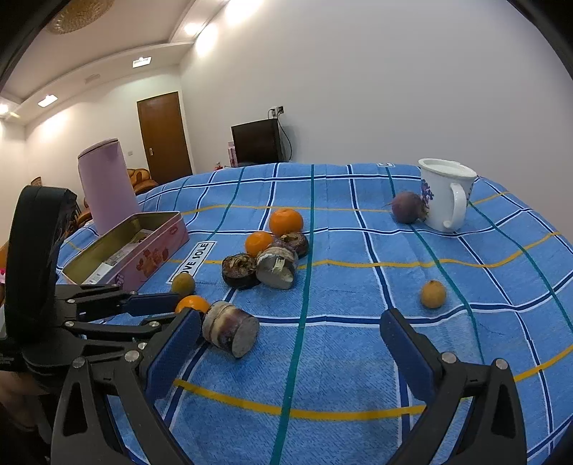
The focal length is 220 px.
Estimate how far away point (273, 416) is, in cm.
11.0
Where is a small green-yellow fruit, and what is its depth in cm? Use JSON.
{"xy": [432, 296], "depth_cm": 16.0}
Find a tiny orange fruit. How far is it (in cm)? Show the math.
Position in the image: (285, 220)
Edges: (269, 225), (301, 216)
Span in the image = √((301 − 269)² + (225 − 216)²) = 33 px
Physical span ≈ 4.6 cm
Distance from the camera = focal length × physical span / span in the image = 220 × 4.6 / 33 = 30.7 cm
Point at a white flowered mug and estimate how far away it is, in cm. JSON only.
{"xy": [448, 181], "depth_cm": 23.1}
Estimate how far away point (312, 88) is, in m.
1.315
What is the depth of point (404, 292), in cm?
18.6
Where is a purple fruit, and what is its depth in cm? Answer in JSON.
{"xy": [408, 207], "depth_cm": 28.3}
